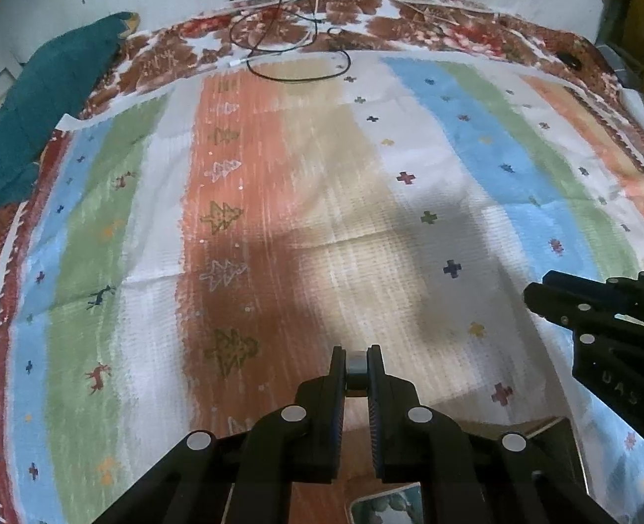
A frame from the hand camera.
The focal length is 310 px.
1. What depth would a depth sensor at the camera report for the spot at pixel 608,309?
approx. 10.3 centimeters
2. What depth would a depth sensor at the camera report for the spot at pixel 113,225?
approx. 28.4 centimeters
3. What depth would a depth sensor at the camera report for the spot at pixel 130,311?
approx. 22.9 centimeters
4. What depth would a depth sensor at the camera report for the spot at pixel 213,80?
approx. 43.5 centimeters
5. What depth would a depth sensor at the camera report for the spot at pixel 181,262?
approx. 25.3 centimeters
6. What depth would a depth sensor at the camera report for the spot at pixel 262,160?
approx. 32.2 centimeters
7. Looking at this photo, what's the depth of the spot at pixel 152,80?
approx. 47.6 centimeters
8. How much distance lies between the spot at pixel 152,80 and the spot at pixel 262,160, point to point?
approx. 42.1 centimeters
